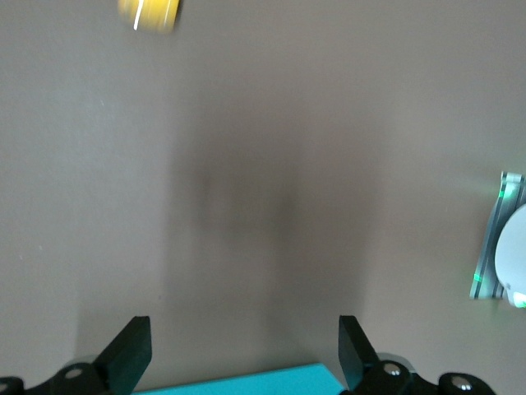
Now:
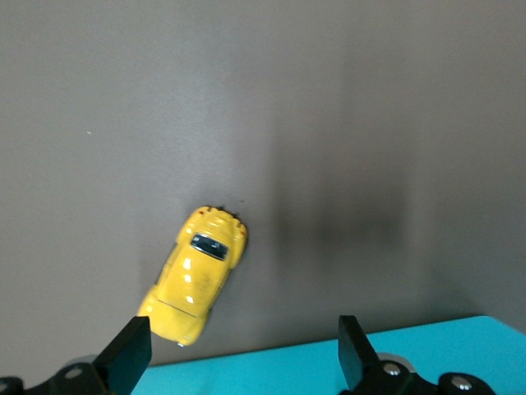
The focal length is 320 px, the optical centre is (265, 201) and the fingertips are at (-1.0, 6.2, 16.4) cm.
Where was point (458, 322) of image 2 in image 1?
[292, 371]
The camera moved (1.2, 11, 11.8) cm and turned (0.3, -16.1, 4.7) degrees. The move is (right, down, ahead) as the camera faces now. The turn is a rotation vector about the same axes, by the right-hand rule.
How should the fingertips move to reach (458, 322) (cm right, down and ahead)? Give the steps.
Match in image 1: (292, 371)
Lens distortion: small
Without the rotation = (292, 371) rotated by (-0.3, 16.1, -4.7) degrees = (403, 379)
Shift in y = 379 - 322 = 57 px
Pixels from centre = 379 - 201 = 178 px
Depth = (focal length * move down - pixels from centre * move ahead) / shift = (320 * 11 - 178 * 11.8) / 57 = (3520 - 2100.4) / 57 = 1419.6 / 57 = 24.9 cm
Right of the camera ≈ 15.2 cm
Down from the camera ≈ 9.6 cm
From the fingertips = (right, down, depth) - fingertips = (15.2, 9.6, 24.9) - (-1.0, 6.2, 16.4) = (16.2, 3.4, 8.5) cm
Between the fingers? no
